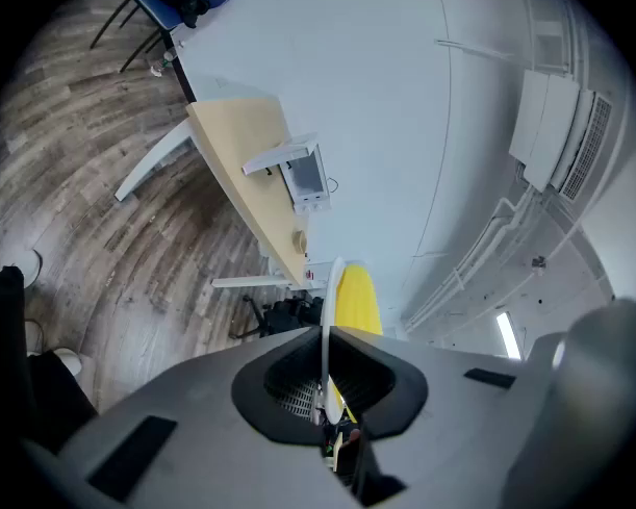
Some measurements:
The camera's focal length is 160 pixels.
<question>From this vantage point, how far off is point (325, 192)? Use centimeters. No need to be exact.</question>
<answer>The depth is 88 centimeters.</answer>
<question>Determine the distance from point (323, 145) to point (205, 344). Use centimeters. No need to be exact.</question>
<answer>The distance is about 172 centimeters.</answer>
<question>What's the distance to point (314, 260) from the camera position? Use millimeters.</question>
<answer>I'd estimate 2282 millimeters.</answer>
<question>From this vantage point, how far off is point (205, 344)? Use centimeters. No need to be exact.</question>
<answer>The camera is 89 centimeters from point (205, 344).</answer>
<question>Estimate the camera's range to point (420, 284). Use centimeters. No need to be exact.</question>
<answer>Around 283 centimeters.</answer>
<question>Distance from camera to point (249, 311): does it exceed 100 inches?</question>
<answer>no</answer>
